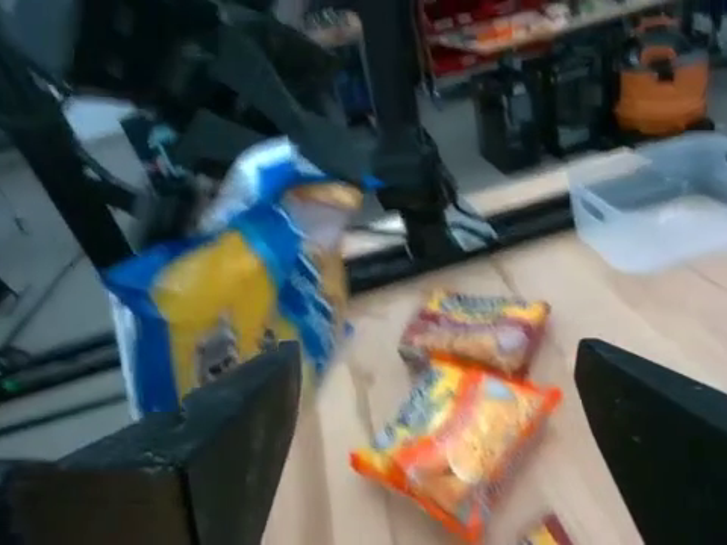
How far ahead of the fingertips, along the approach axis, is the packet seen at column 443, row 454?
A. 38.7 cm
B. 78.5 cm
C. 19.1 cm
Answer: C. 19.1 cm
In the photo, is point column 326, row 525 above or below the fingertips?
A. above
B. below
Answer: B. below
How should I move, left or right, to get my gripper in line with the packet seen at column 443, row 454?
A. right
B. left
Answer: A. right
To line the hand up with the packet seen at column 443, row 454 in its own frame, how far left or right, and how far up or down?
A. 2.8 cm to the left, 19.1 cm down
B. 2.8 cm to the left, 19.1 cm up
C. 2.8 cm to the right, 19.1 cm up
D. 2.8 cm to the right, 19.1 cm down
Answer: D. 2.8 cm to the right, 19.1 cm down
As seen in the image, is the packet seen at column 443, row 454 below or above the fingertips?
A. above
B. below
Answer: B. below
